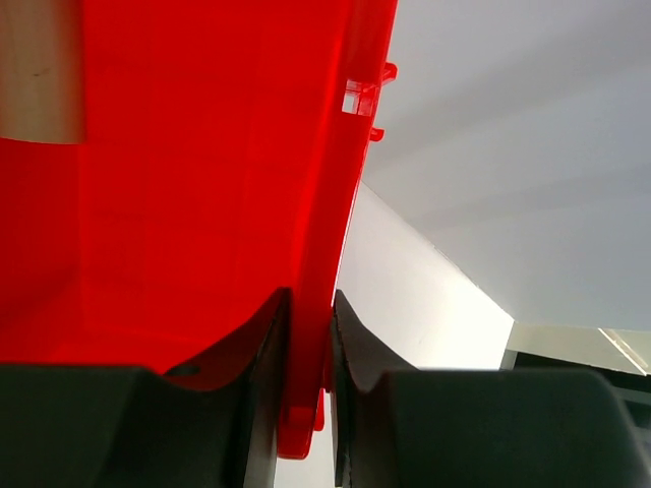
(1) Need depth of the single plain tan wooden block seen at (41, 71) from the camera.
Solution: around 141mm
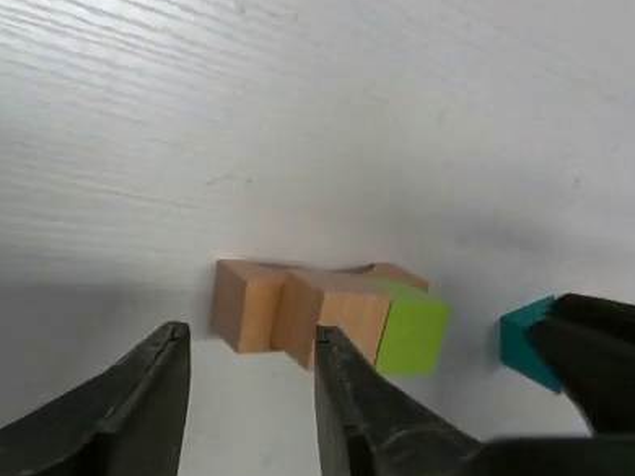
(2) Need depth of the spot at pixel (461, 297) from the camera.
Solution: around 278mm
